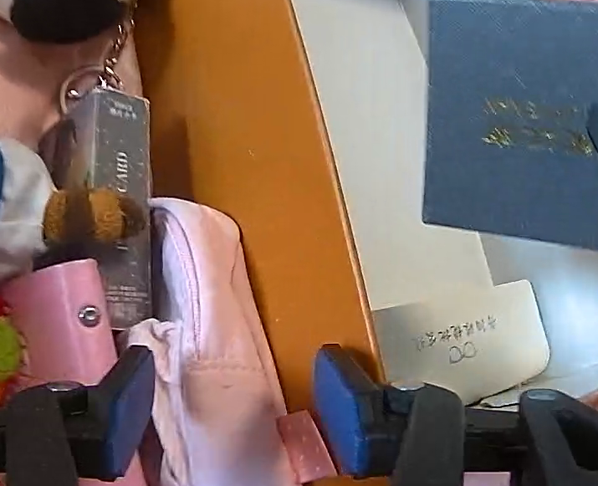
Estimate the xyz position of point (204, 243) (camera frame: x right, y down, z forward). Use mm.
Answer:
(-29, 0, 189)

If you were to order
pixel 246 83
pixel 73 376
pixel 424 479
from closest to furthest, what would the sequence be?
1. pixel 424 479
2. pixel 73 376
3. pixel 246 83

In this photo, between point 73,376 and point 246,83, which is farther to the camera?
point 246,83

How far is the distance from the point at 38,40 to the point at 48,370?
0.127 metres

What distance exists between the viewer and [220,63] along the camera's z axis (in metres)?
0.215

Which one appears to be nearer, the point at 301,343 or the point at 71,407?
the point at 71,407

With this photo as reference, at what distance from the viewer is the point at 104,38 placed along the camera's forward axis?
0.259 metres

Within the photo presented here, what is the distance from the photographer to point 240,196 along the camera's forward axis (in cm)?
20.7

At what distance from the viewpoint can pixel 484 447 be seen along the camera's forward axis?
94 mm

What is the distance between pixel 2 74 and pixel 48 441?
190 millimetres

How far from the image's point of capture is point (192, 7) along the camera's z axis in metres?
0.231

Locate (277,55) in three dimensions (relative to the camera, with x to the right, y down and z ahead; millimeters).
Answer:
(-6, -58, 187)

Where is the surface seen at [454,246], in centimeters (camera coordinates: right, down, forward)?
(9.3, 0.3, 36.7)

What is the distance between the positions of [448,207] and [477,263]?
0.652 ft

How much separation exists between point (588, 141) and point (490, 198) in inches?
1.37

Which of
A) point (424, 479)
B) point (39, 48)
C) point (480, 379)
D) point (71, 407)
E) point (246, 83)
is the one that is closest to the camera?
point (424, 479)

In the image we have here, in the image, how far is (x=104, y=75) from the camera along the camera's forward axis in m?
0.258

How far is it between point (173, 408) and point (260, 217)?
0.065m

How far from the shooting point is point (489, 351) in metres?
0.319

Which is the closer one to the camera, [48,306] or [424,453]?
[424,453]

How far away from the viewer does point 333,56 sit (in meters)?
0.362

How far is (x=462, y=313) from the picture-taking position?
0.317m

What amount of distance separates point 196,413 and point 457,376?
0.570 feet
